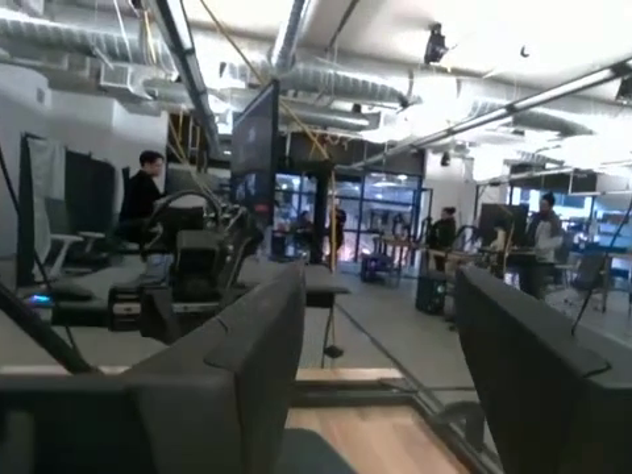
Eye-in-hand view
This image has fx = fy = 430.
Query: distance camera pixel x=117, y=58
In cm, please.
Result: 429.3 cm
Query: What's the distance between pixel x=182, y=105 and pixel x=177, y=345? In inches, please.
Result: 213.9 in
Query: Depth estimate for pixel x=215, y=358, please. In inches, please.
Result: 2.5 in
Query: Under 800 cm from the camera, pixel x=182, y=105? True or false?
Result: true
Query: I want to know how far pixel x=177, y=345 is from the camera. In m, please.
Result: 0.067 m
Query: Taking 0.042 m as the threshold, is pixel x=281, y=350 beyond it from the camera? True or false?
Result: true
